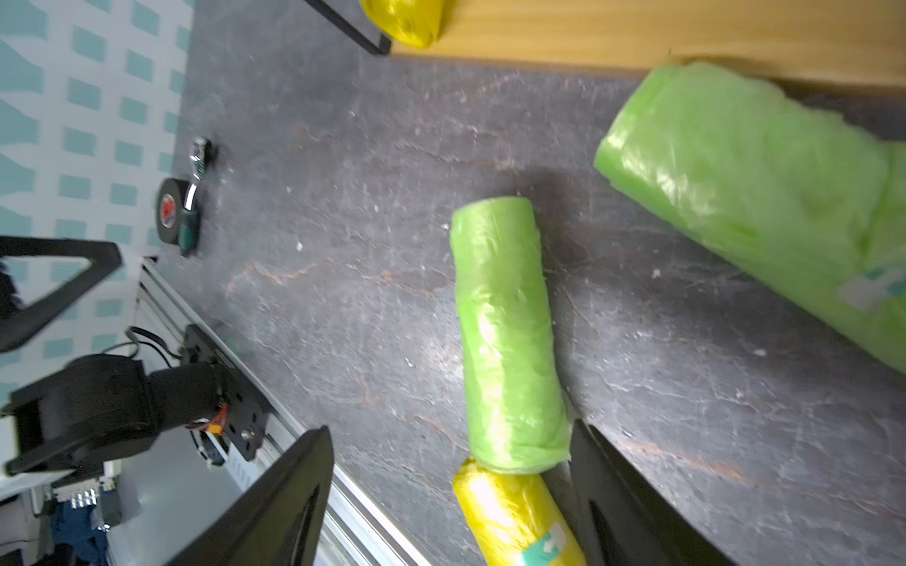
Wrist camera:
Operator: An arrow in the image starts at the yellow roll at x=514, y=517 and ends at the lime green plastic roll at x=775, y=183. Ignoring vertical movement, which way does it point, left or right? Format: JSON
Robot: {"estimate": "right"}
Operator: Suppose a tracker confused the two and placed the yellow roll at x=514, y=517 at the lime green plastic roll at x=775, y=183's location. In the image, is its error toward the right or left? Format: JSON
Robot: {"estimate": "right"}
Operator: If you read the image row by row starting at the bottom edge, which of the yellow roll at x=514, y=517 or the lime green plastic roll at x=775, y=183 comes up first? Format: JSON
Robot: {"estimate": "the yellow roll"}
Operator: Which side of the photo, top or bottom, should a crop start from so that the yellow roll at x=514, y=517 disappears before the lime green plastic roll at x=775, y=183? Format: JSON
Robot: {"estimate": "bottom"}
